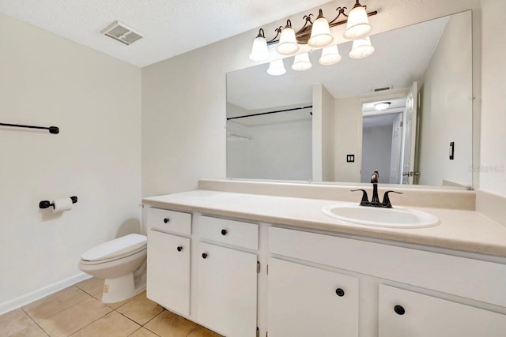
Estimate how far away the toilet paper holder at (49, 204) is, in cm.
166.6
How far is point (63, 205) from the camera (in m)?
1.71
